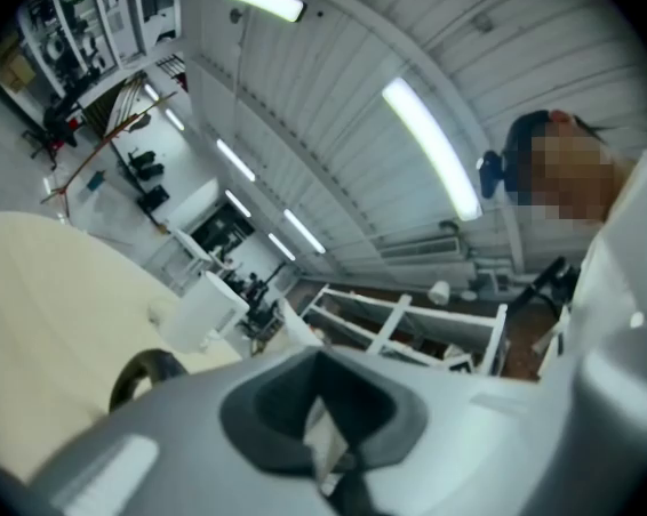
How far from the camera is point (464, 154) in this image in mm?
1079

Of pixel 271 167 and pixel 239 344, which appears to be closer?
pixel 239 344

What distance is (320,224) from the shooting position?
3582 millimetres

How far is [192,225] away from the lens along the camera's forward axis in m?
4.477

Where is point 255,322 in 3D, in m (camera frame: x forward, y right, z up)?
(3.637, -1.557, -1.489)

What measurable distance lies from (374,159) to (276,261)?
4271mm

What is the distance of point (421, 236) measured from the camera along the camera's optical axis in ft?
6.978

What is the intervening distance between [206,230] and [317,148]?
4351mm

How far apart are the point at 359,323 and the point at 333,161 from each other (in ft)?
8.209

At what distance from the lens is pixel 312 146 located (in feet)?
7.247

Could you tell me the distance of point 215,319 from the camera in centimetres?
47.2

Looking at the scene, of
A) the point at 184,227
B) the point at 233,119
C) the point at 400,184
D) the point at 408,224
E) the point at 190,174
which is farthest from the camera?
the point at 184,227

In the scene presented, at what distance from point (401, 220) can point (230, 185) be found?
494.8 centimetres

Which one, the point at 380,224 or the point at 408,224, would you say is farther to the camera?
the point at 380,224

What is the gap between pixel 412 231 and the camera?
2.172 m

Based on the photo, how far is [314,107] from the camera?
1.707 meters

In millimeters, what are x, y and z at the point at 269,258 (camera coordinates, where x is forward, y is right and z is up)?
(5231, -1702, -16)

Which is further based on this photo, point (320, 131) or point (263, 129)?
point (263, 129)

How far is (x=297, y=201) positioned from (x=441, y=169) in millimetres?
2864

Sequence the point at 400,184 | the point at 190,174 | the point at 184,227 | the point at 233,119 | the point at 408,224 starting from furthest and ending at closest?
the point at 184,227
the point at 190,174
the point at 233,119
the point at 408,224
the point at 400,184

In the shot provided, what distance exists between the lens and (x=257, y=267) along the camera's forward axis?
200.40 inches

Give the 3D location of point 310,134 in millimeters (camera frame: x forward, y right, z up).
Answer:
(2055, -169, 1700)

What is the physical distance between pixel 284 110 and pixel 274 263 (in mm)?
4147
